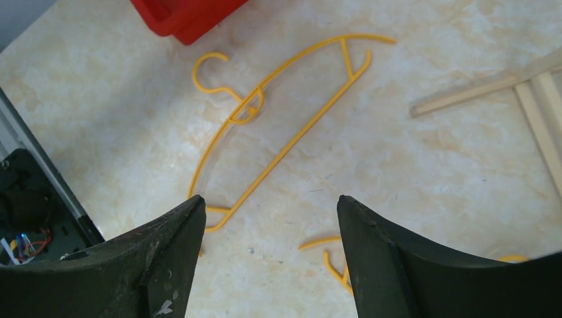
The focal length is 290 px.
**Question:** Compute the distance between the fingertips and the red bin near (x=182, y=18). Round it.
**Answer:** 31cm

